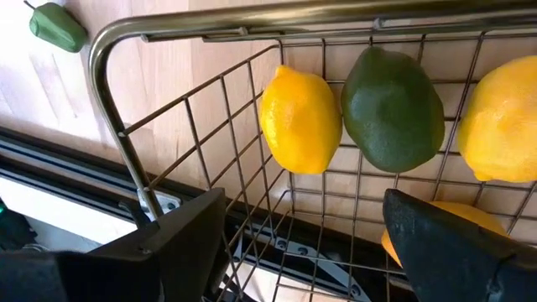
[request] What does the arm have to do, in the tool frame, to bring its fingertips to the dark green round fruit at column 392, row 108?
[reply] Right 5.1 cm, up 3.0 cm and forward 4.1 cm
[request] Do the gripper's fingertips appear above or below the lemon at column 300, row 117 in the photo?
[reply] Below
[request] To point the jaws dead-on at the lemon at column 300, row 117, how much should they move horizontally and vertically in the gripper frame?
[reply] Right 0.7 cm and up 2.2 cm
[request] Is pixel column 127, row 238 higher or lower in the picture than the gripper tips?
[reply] Lower
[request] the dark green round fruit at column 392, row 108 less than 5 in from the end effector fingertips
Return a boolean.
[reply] True
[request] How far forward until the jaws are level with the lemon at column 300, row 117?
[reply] 5.7 cm
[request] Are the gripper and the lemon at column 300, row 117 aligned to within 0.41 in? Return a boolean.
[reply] False
